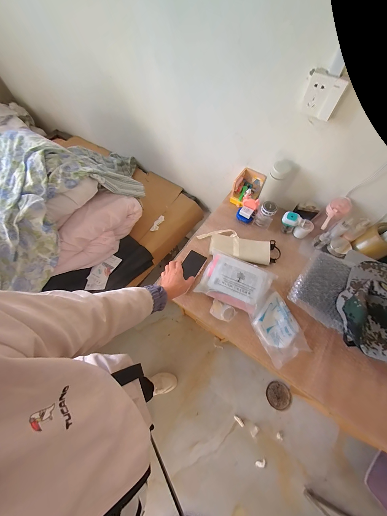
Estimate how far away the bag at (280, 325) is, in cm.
65.1
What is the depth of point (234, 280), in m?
0.677
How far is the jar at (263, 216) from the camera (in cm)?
81.4
